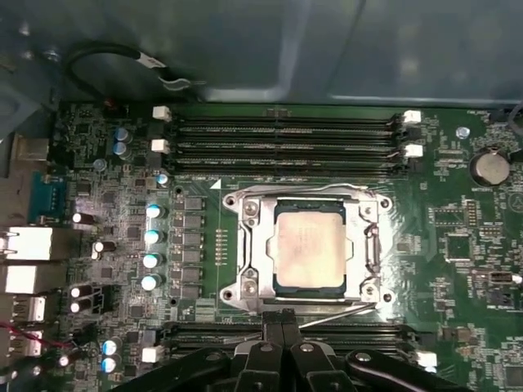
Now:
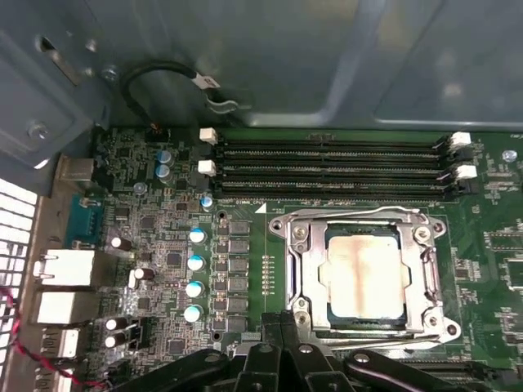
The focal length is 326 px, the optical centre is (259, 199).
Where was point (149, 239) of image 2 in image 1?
[111, 214]
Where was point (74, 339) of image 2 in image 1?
[42, 305]
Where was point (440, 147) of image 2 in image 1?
[393, 124]
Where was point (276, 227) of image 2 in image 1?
[230, 202]
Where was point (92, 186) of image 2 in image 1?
[51, 164]
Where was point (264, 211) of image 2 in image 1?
[219, 186]
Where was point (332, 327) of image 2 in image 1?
[277, 295]
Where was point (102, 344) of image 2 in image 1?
[69, 308]
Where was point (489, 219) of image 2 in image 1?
[435, 195]
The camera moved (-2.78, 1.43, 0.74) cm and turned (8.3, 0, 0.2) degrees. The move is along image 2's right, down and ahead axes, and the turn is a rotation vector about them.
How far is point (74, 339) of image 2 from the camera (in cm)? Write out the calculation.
Match in image 1: (42, 305)
Lens distortion: small
With the camera's turn undone = (42, 305) rotated by (-8.3, 0, -0.2) degrees = (29, 361)
Shift in x = 29 - 74 = -45 px
Pixels from centre = 29 - 259 = -230 px
Depth = (focal length · move right - pixels from centre · move ahead) / shift = (326 · (-2.78) - (-230) · 0.74) / (-45) = (-906.28 - (-170.2)) / (-45) = -736.08 / (-45) = 16.4 cm
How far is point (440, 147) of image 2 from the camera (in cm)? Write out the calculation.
Match in image 1: (393, 124)
Lens distortion: small
With the camera's turn undone = (393, 124) rotated by (-8.3, 0, -0.2) degrees = (390, 172)
Shift in x = 390 - 440 = -50 px
Pixels from centre = 390 - 259 = 131 px
Depth = (focal length · move right - pixels from centre · move ahead) / shift = (326 · (-2.78) - 131 · 0.74) / (-50) = (-906.28 - 96.94) / (-50) = -1003.22 / (-50) = 20.1 cm
